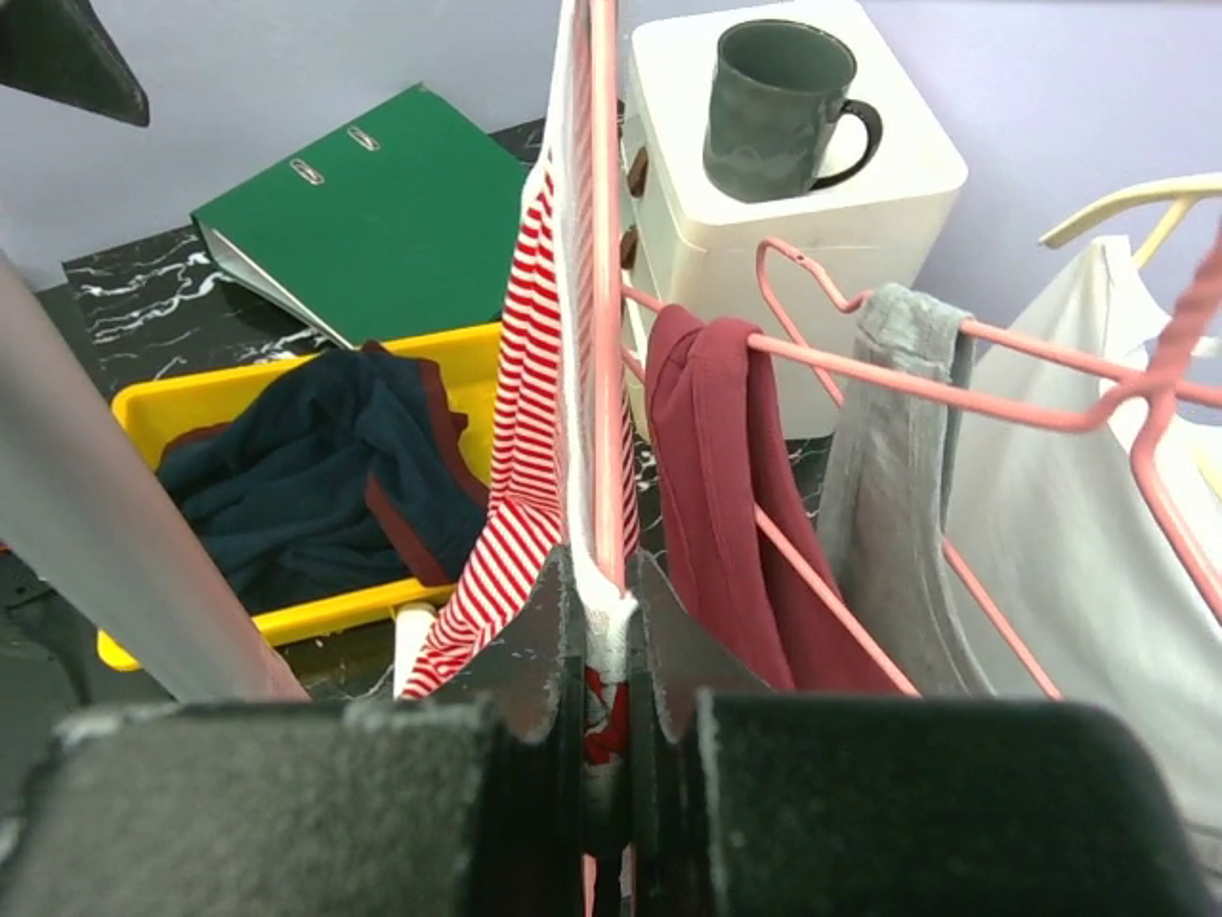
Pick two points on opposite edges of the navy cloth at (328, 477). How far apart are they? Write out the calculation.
True size ≈ 16.9 cm
Edges: (275, 381), (386, 582)
Apparent size = √((386 − 275)² + (582 − 381)²) = 230 px
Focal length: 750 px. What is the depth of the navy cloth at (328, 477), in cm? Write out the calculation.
Depth = focal length × true size / apparent size = 750 × 16.9 / 230 = 55.1 cm
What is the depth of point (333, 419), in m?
0.560
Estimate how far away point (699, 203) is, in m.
0.509
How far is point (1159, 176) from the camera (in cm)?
53.5
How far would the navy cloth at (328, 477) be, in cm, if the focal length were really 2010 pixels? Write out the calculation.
Depth = focal length × true size / apparent size = 2010 × 16.9 / 230 = 147.7 cm
